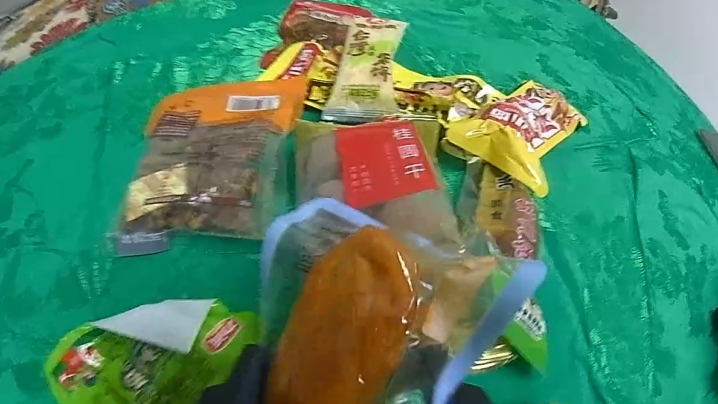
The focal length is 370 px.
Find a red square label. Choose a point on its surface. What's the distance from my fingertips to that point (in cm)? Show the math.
Where the fingertips would meet: at (339, 356), depth ≈ 13.1 cm
Red square label: at (372, 169), depth ≈ 13.8 cm
Ahead = object depth − fingertip depth = 13.8 − 13.1 = 0.7 cm
Right of the fingertips ≈ 1.2 cm
Down from the fingertips ≈ -6.8 cm
Distance = √(ahead² + right² + down²) = √(0.7² + 1.2² + (-6.8)²) = 6.9 cm
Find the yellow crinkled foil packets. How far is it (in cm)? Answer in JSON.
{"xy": [512, 127], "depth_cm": 18.3}
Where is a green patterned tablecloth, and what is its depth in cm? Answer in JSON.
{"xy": [34, 205], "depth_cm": 18.4}
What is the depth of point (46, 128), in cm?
21.8
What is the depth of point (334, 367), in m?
0.087
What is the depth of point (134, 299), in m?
0.161
